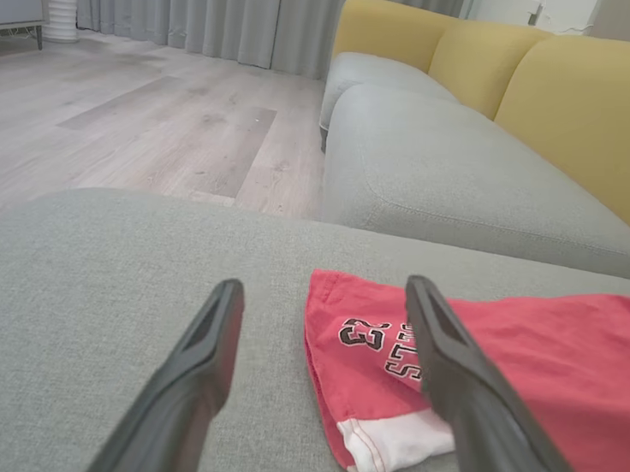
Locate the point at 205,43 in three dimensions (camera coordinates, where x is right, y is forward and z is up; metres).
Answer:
(-0.920, 3.570, 1.619)

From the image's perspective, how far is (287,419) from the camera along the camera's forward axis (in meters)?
0.23

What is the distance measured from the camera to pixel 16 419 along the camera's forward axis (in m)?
0.21

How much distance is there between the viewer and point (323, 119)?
189.7 centimetres

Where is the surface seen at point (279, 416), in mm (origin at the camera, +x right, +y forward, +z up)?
(-20, 233, -103)

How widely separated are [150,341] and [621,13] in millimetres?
1953

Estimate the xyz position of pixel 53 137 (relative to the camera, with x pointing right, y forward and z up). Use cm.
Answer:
(-90.9, 146.6, 34.4)

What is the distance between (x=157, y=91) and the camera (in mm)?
2266

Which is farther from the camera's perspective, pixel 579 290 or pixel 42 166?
pixel 42 166

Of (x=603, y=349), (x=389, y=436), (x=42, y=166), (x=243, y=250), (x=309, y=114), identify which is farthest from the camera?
(x=309, y=114)

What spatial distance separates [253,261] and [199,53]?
372.0 centimetres

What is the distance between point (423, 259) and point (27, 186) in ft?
3.76

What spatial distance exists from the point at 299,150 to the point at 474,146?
1023 millimetres

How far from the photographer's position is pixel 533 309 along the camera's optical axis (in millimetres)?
276

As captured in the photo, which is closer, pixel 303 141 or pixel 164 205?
pixel 164 205

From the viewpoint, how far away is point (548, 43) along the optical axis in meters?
1.42

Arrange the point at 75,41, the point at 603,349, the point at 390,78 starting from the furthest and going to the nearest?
the point at 75,41 → the point at 390,78 → the point at 603,349

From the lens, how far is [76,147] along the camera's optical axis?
141.9cm

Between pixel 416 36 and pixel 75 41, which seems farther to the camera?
pixel 75 41

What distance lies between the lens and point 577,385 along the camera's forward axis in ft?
0.74

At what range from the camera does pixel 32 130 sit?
1.48 metres

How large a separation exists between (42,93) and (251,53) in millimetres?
2097

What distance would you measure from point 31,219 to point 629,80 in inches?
47.44
